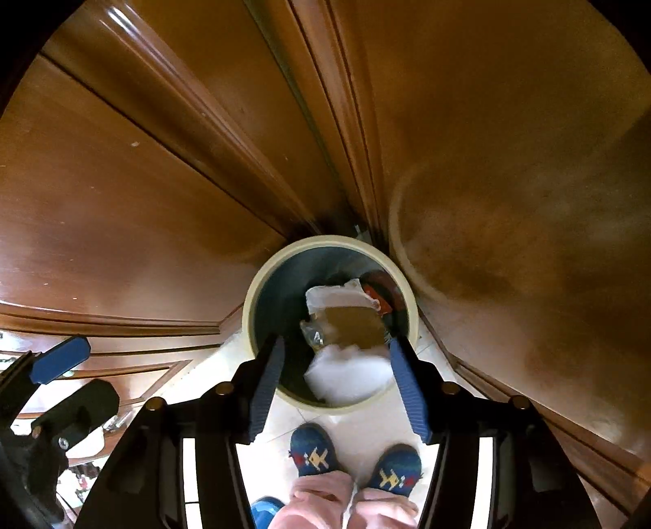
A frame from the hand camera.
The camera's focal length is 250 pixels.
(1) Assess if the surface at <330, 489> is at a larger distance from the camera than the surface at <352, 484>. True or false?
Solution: False.
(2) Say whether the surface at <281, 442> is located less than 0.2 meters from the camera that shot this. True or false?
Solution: False.
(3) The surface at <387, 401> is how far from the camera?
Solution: 0.427 meters.
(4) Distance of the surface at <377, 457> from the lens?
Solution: 0.404 meters.
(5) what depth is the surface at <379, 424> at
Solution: 0.420 meters.
